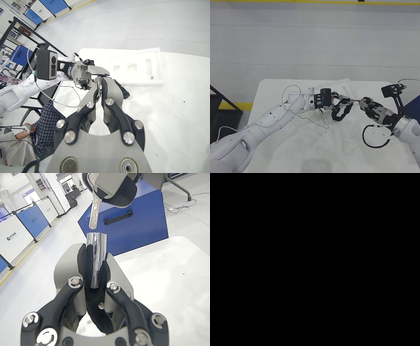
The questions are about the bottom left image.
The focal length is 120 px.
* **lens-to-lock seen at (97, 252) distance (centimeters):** 11.1
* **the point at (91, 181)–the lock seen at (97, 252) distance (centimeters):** 7.3
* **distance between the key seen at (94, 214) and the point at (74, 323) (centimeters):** 9.6
